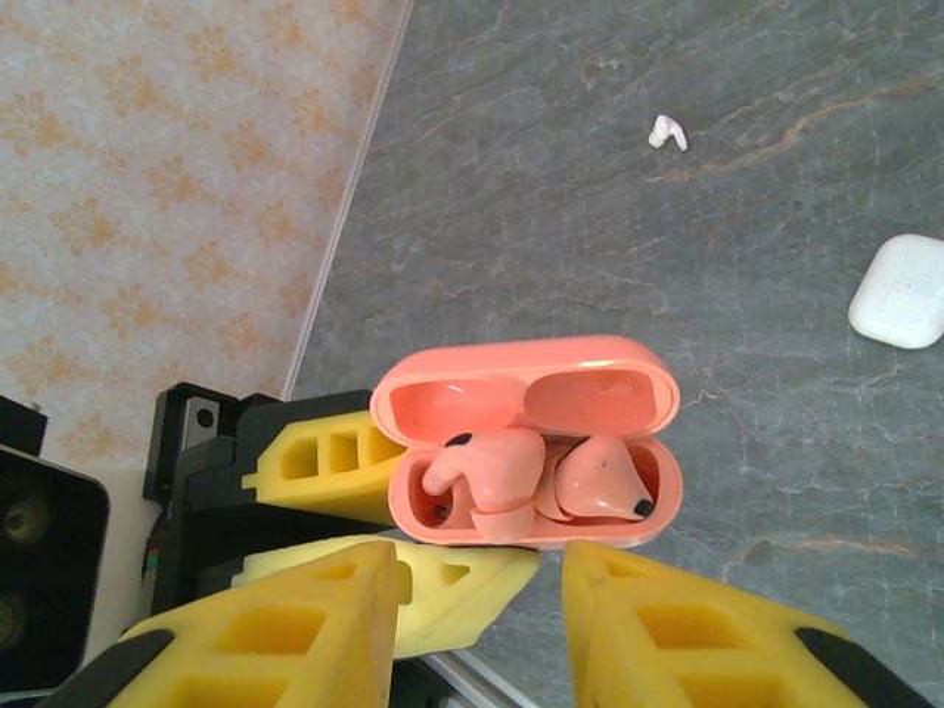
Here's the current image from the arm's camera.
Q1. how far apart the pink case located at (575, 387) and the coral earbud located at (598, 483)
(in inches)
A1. Straight line: 0.7 in.

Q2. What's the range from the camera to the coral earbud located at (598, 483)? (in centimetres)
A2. It's 10.4 cm away.

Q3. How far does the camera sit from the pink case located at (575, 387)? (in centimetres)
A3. The pink case located at (575, 387) sits about 10.9 cm away.

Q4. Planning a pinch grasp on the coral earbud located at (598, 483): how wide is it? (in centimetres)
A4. 1.6 cm, roughly.

